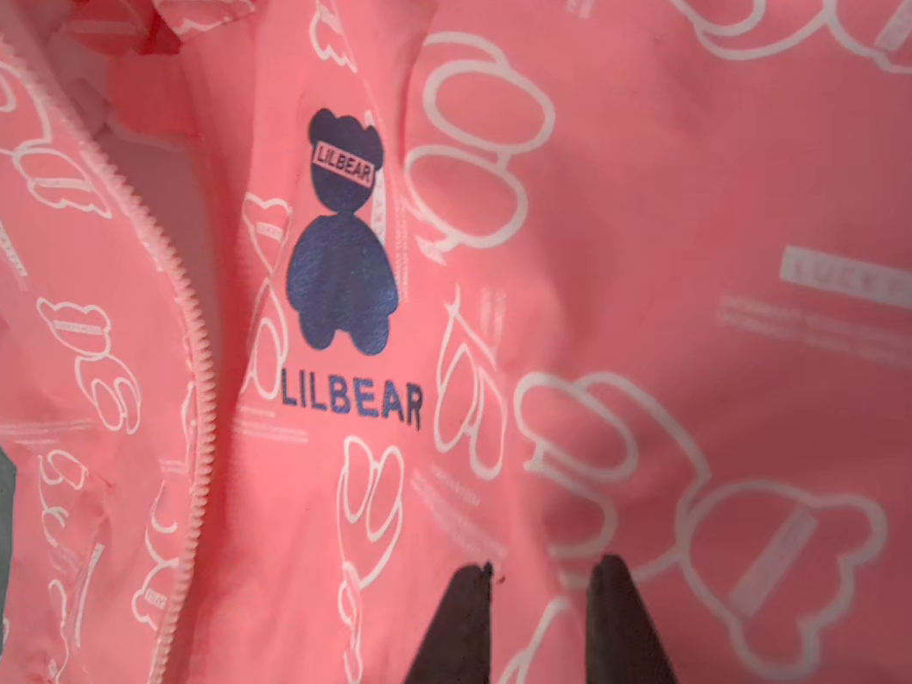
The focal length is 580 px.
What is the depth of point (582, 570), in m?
0.10
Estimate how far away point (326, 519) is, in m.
0.19
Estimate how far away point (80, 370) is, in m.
0.25
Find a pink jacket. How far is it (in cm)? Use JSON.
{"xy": [713, 191], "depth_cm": 10.7}
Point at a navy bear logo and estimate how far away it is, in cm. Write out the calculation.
Pixel: (339, 277)
Edges: (337, 330), (361, 124)
Apparent span = √((361 − 337)² + (330 − 124)²) = 207 px
True span ≈ 5.8 cm
Depth = focal length × true span / apparent span = 580 × 5.8 / 207 = 16.3 cm
